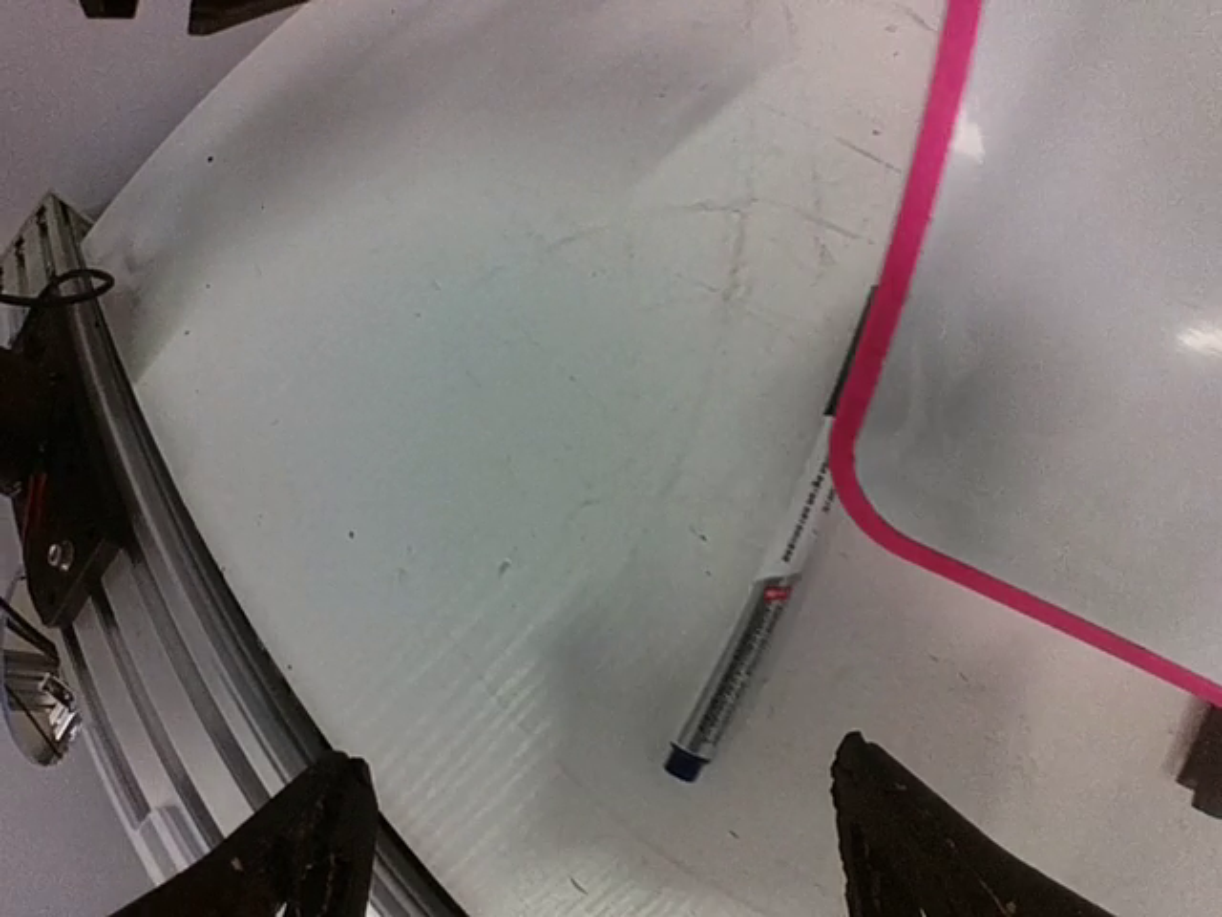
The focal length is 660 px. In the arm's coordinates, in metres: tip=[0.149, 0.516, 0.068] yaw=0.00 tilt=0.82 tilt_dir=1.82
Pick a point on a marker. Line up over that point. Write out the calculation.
Marker: pixel (694, 749)
Spot straight below the gripper: (674, 744)
Gap right in the picture ~ 0.005 m
Gap up in the picture ~ -0.002 m
Picture right, in the arm's axes = (cos(yaw), sin(yaw)) = (cos(0.00), sin(0.00)) = (1.000, 0.000)
Picture up, in the arm's axes = (-sin(yaw), cos(yaw)) = (0.000, 1.000)
Move = gap right * picture right + gap up * picture up = 0.005 * (1.000, 0.000) + (-0.002) * (0.000, 1.000) = (0.005, -0.002) m
Target = tip + move = (0.149, 0.516) + (0.005, -0.002) = (0.154, 0.514) m
Distance to move = sqrt(0.005**2 + (-0.002)**2) = 0.005 m
Lined up before the move (within 0.02 m)? 0.005 < 0.02, so yes
